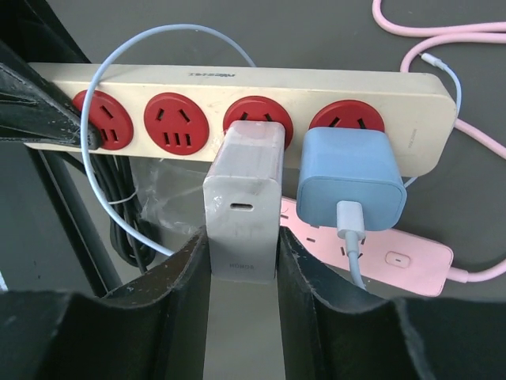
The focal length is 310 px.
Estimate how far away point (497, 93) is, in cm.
25.5
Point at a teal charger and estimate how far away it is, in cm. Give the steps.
Pixel: (346, 164)
Edges: (299, 173), (402, 183)
Span in the image = √((402 − 299)² + (183 − 173)²) = 103 px
True span ≈ 3.9 cm
Depth = focal length × true span ÷ span in the image = 310 × 3.9 ÷ 103 = 11.7 cm
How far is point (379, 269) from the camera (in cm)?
25.6
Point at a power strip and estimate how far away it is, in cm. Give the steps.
Pixel: (178, 108)
Edges: (90, 113), (452, 126)
Span in the image = √((452 − 90)² + (126 − 113)²) = 362 px
True span ≈ 18.5 cm
Depth = focal length × true span ÷ span in the image = 310 × 18.5 ÷ 362 = 15.8 cm
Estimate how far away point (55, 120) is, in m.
0.169
